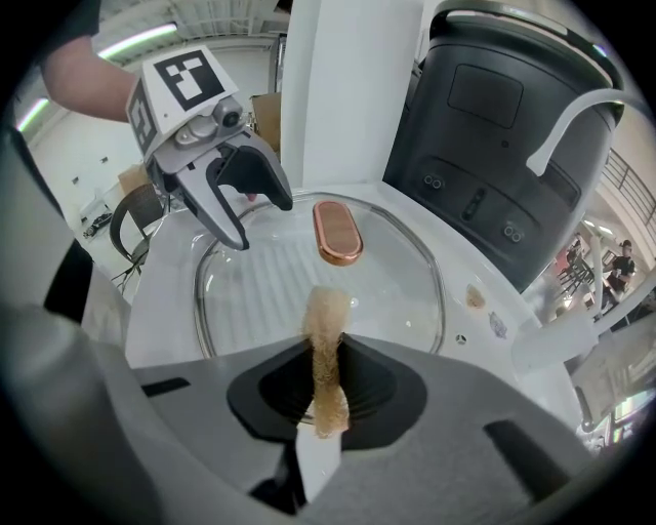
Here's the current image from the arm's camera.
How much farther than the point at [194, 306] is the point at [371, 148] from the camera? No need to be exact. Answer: Approximately 204 mm.
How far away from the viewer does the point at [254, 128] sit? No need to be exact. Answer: 521 mm or so.
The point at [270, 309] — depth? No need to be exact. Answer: Estimated at 169 mm.
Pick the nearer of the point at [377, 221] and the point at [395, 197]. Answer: The point at [377, 221] is the nearer one.
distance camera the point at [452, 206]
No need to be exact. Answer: Around 329 mm.
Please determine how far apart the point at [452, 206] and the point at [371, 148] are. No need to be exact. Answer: Close to 256 mm.
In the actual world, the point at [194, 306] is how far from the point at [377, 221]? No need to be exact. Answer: About 296 mm.
